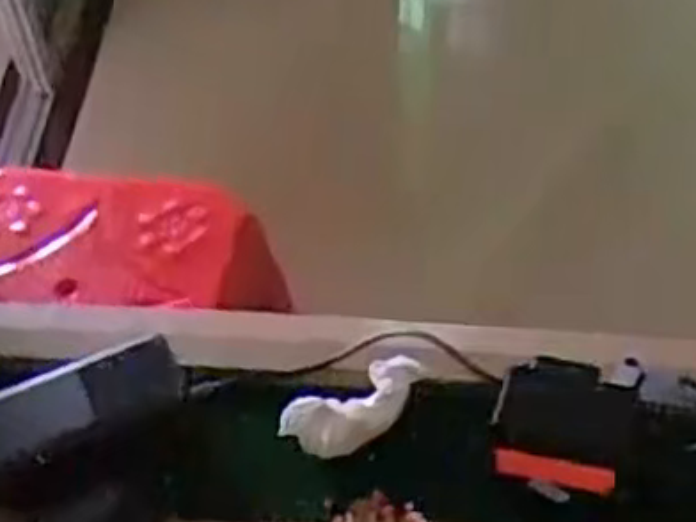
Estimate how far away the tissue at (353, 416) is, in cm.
70.3
